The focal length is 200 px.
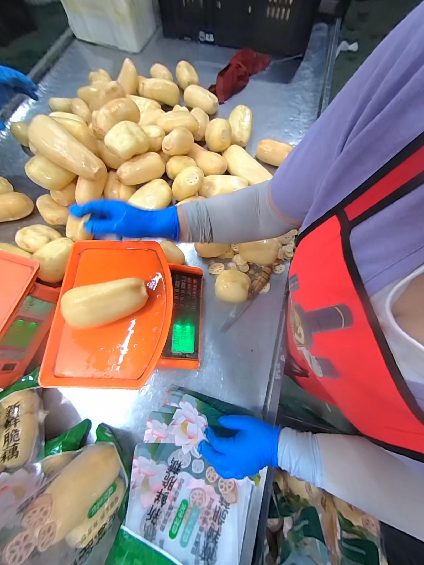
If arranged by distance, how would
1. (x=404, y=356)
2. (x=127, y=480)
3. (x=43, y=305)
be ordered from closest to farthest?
(x=404, y=356), (x=127, y=480), (x=43, y=305)

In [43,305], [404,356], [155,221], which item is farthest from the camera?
[43,305]

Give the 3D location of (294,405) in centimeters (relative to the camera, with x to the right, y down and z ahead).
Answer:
(46.1, 69.1, 113.3)

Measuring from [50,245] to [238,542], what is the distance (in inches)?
28.33

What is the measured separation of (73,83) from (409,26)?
1160mm

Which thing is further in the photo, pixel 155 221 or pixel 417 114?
pixel 155 221

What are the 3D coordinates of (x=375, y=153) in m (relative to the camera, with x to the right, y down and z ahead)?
(0.139, -0.110, 0.172)

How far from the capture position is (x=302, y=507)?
1.311ft

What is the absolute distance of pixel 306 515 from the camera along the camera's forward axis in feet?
1.278

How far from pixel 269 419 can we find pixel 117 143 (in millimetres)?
719

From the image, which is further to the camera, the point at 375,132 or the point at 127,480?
the point at 127,480

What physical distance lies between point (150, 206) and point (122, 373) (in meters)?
0.425

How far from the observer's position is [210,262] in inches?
21.78

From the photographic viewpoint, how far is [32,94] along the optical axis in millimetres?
451

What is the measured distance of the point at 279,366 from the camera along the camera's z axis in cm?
45.1

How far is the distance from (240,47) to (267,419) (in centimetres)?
130.2

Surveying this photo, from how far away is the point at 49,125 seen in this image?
0.441 m

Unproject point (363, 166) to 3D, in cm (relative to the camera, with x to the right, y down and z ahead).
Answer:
(13.8, -10.6, 18.4)

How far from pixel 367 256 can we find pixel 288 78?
1.025 meters

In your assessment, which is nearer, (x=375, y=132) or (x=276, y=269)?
(x=375, y=132)

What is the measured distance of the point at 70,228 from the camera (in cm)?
53.6

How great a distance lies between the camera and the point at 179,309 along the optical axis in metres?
0.457

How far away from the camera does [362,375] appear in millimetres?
188
